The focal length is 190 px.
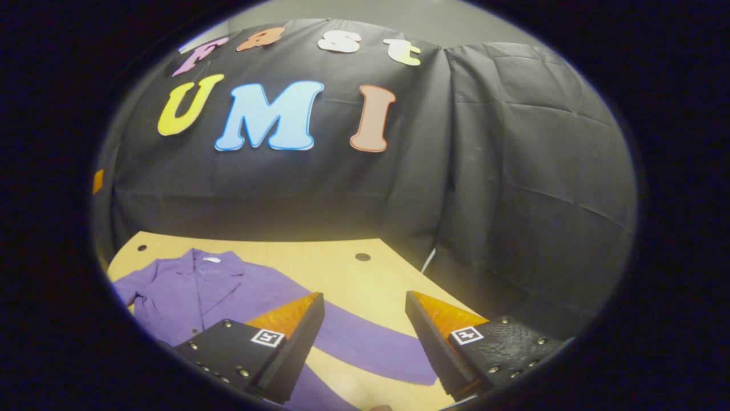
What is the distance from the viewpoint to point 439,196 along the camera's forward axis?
2.366 feet

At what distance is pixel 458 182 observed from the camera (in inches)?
26.41

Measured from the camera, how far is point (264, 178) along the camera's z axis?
524 millimetres

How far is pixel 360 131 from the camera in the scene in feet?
1.907

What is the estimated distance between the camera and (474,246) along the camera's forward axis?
2.082ft

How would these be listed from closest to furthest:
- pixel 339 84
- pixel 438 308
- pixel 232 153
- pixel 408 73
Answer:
pixel 438 308 → pixel 232 153 → pixel 339 84 → pixel 408 73

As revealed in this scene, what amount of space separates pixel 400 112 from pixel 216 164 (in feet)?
2.272

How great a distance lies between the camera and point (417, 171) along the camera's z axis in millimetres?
699

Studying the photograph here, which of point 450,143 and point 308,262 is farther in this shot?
point 450,143

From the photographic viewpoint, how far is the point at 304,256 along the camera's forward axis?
560 millimetres

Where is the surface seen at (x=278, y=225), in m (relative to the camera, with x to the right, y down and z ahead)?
(-0.315, 0.061, 0.600)

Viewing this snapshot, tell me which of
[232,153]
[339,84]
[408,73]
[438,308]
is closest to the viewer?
[438,308]

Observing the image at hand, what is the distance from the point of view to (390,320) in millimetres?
333

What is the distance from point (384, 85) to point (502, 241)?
798mm

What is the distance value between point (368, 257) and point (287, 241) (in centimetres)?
30.9

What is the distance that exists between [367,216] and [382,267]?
0.852 ft

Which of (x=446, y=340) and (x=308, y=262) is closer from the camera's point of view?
(x=446, y=340)

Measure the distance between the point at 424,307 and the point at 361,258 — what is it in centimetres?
50.6

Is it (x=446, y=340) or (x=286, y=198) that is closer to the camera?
(x=446, y=340)

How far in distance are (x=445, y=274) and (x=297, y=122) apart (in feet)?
3.007

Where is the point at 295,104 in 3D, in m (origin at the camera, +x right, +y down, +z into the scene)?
(-0.223, -0.381, 0.459)

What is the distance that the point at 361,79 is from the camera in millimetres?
497

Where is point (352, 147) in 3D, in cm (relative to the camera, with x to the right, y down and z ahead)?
(-4.7, -24.9, 60.8)
